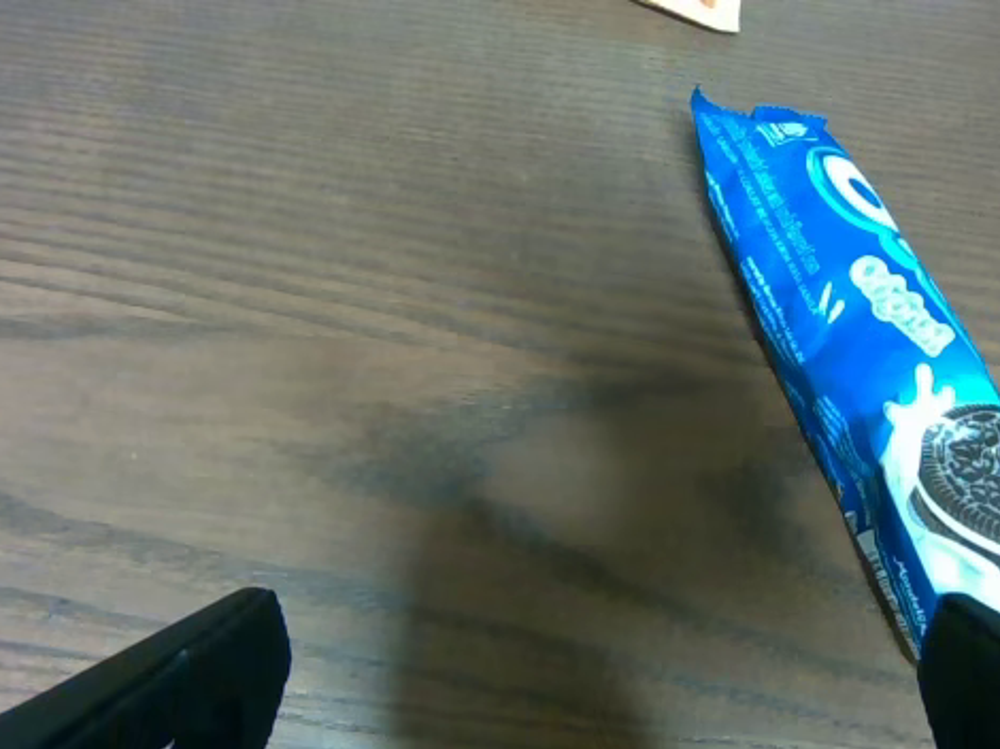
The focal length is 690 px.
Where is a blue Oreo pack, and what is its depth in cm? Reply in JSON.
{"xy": [884, 379], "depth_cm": 17.0}
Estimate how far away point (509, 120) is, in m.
0.241
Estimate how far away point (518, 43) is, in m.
0.254
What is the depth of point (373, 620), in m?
0.181
